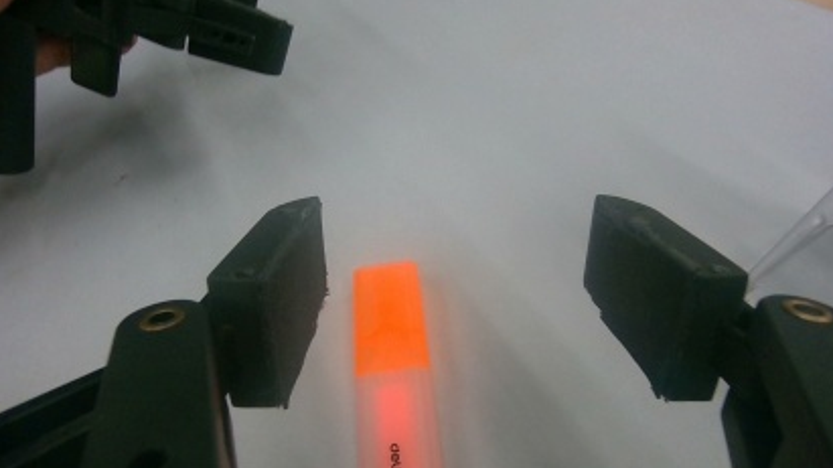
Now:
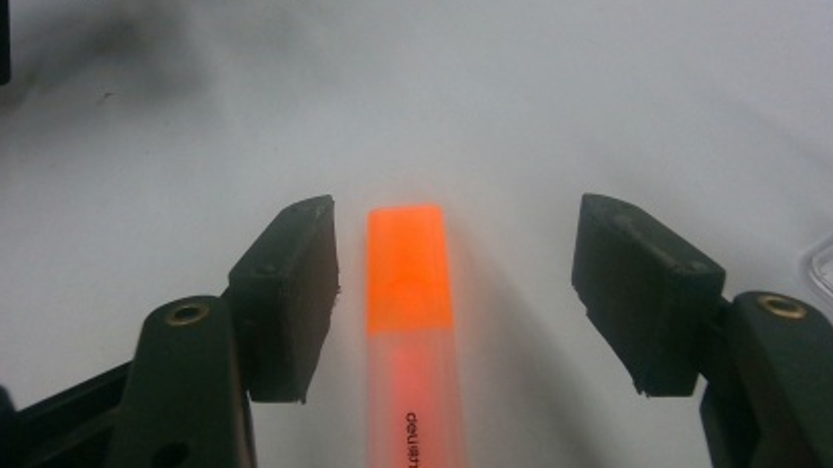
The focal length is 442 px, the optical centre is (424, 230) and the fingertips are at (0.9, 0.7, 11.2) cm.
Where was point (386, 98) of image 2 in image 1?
[365, 163]
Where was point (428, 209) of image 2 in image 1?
[406, 266]
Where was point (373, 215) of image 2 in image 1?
[358, 273]
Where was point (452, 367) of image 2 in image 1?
[432, 402]
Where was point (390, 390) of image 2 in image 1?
[375, 425]
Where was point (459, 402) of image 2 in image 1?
[437, 432]
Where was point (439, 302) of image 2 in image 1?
[417, 346]
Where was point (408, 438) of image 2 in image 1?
[392, 466]
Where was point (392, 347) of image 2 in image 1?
[376, 388]
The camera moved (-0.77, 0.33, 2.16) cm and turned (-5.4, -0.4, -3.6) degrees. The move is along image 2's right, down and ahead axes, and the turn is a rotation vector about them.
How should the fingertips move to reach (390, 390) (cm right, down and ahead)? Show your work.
Same point in image 1: (375, 425)
Lens distortion: small
Without the rotation = (375, 425) rotated by (5.4, 0.4, 3.6) degrees = (369, 374)
Disparity in x = 369 - 390 = -21 px
Pixels from centre = 369 - 424 = -55 px
Depth = (focal length · move right - pixels from centre · move ahead) / disparity = (442 · (-0.77) - (-55) · 2.16) / (-21) = (-340.34 - (-118.8)) / (-21) = -221.54 / (-21) = 10.5 cm
Right of the camera = (x - centre x) · depth / focal length = (390 - 424) · 10.5 / 442 = -0.8 cm
Down from the camera = (y - centre y) · depth / focal length = (390 - 230) · 10.5 / 442 = 3.8 cm
Offset = (right, down, depth) - fingertips = (-0.8, 3.8, 10.5) - (0.9, 0.7, 11.2) = (-1.7, 3.1, -0.7) cm
Is that point where the fingertips would close? no
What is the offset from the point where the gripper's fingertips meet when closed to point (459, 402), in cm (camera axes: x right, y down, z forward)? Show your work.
Same point in image 1: (437, 432)
Lens distortion: small
Without the rotation = (437, 432) rotated by (5.4, 0.4, 3.6) degrees = (429, 384)
Disparity in x = 429 - 459 = -30 px
Pixels from centre = 429 - 424 = 5 px
Depth = (focal length · move right - pixels from centre · move ahead) / disparity = (442 · (-0.77) - 5 · 2.16) / (-30) = (-340.34 - 10.8) / (-30) = -351.14 / (-30) = 11.7 cm
Right of the camera = (x - centre x) · depth / focal length = (459 - 424) · 11.7 / 442 = 0.9 cm
Down from the camera = (y - centre y) · depth / focal length = (402 - 230) · 11.7 / 442 = 4.6 cm
Offset = (right, down, depth) - fingertips = (0.9, 4.6, 11.7) - (0.9, 0.7, 11.2) = (0.0, 3.9, 0.5) cm
Is that point where the fingertips would close? no
